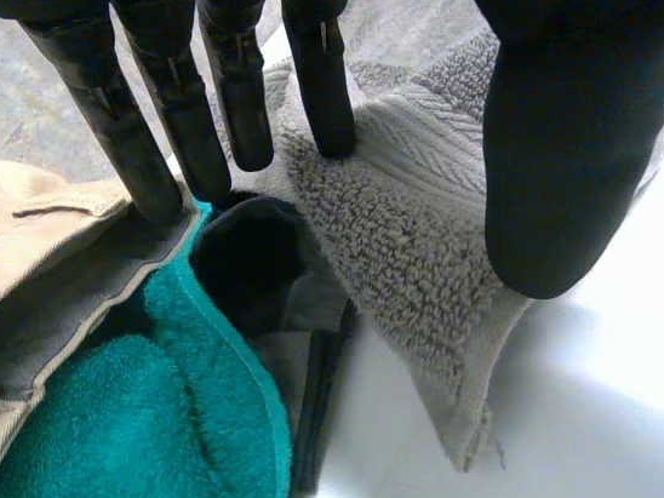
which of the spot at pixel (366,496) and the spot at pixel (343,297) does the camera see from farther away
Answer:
The spot at pixel (343,297) is further away.
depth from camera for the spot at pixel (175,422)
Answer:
It's about 15.3 centimeters away.
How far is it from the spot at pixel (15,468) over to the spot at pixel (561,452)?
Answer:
It's about 15.8 centimeters.
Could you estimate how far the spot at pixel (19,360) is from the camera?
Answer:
It's about 15.1 centimeters away.
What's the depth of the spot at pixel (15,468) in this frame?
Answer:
Depth: 14.1 centimeters.
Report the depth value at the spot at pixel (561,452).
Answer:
Looks like 11.8 centimeters.
